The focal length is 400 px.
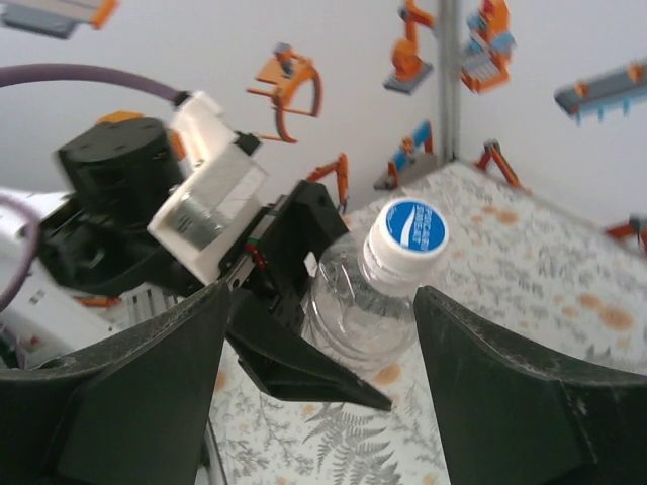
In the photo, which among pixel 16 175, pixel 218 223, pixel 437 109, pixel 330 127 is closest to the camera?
pixel 218 223

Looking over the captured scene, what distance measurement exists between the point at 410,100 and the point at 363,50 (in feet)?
0.57

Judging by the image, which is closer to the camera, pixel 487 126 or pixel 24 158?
pixel 24 158

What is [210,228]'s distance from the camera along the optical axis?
176mm

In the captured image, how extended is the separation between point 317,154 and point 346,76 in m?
0.17

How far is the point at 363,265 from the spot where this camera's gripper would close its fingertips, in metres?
0.03

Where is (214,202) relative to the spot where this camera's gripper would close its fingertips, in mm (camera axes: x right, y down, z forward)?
(-47, -36, 24)

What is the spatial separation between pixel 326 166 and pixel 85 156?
26.73 inches

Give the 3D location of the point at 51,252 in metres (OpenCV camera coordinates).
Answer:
(-0.174, 0.007, 0.250)

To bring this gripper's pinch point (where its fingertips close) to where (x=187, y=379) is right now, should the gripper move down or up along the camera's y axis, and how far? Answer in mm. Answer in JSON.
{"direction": "down", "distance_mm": 17}

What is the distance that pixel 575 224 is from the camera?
719 mm

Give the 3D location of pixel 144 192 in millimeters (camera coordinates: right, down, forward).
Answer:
(-109, -29, 237)

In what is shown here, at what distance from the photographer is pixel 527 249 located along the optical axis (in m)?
0.70

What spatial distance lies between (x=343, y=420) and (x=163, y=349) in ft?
1.65

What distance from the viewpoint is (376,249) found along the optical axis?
16.1 cm

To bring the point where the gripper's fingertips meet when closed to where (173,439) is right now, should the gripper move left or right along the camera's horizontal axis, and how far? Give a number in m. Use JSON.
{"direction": "left", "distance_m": 0.035}

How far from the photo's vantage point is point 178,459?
0.10m

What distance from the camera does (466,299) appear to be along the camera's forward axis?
64.6cm

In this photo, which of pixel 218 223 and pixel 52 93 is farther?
pixel 52 93

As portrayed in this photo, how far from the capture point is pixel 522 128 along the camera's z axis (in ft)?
2.59

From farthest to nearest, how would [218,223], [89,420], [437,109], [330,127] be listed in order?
[437,109]
[330,127]
[218,223]
[89,420]

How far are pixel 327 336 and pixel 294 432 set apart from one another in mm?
390

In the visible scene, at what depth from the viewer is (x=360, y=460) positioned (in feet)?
1.63

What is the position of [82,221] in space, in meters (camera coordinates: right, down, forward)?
(-0.151, -0.012, 0.245)

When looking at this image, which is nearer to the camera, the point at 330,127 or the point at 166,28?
the point at 166,28

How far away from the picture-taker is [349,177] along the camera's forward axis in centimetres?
92.2

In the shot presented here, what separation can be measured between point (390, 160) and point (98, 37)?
625 millimetres
